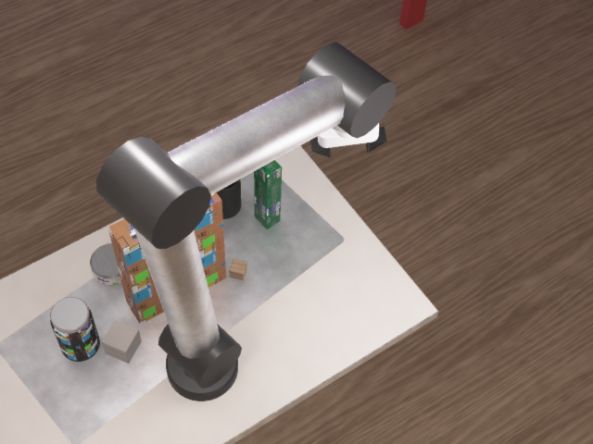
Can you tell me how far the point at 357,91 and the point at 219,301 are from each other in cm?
66.7

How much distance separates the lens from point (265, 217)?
201.8 centimetres

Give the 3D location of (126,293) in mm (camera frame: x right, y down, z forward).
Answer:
(-336, 142, 1885)

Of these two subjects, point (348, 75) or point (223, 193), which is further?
point (223, 193)

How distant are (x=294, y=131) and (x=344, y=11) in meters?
2.260

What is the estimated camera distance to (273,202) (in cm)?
198.1

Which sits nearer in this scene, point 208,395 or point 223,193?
point 208,395

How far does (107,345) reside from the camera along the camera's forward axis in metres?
1.838

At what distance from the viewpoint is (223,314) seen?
1.937 meters

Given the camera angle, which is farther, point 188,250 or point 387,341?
point 387,341

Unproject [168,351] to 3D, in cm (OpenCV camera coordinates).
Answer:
(-23.8, 24.2, 177.0)

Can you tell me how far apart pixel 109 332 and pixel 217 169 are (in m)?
0.654

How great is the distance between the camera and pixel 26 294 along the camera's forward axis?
6.391 ft

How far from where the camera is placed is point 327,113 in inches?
56.70

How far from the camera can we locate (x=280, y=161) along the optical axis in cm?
215.2

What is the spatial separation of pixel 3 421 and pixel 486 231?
1.738 meters

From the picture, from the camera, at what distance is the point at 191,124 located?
10.640 ft

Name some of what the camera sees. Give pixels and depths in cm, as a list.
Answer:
- box (268, 193): 193.8 cm
- jar (74, 328): 176.0 cm
